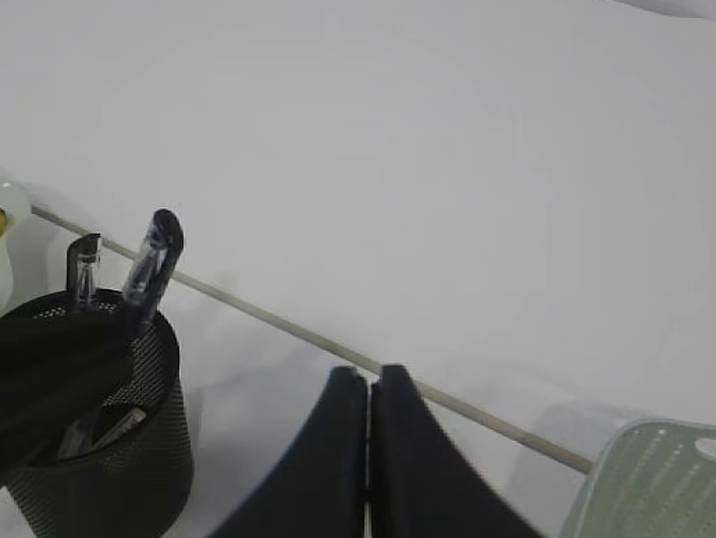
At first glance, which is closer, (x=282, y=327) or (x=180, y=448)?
(x=180, y=448)

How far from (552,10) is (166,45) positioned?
41.0cm

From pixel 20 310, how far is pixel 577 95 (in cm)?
51.1

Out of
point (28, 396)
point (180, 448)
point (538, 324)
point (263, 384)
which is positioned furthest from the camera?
point (538, 324)

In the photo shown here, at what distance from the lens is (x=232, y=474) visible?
0.36 meters

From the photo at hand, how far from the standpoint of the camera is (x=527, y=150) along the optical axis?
0.57 metres

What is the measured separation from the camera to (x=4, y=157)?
51.1cm

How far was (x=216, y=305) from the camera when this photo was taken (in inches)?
17.15

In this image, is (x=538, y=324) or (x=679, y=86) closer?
(x=538, y=324)

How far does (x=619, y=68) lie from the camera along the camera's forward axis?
2.175 feet

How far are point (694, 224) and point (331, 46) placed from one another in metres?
0.36

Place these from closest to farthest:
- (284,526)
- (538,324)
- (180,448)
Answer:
(284,526) → (180,448) → (538,324)

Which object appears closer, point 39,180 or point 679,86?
point 39,180

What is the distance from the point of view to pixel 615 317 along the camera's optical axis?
45.4 cm

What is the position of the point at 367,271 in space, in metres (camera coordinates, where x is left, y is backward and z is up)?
(-0.007, -0.465, -0.002)

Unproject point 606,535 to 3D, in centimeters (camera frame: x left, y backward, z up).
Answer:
(-12.2, -34.1, -13.1)

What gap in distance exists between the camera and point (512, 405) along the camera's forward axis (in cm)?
40.5

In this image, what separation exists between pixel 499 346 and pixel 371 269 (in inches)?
3.95

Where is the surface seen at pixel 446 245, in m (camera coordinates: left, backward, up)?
(-0.064, -0.487, 0.017)

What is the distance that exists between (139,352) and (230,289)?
119 millimetres

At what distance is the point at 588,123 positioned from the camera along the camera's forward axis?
1.965 feet

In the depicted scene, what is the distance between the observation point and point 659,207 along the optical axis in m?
0.53

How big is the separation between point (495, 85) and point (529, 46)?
0.280ft
